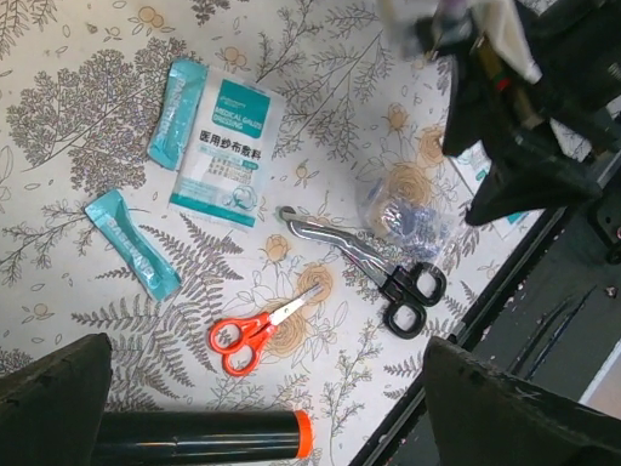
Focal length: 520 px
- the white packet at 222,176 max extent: 0.10m
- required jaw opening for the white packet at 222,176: 0.05m
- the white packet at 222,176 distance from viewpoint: 0.36m
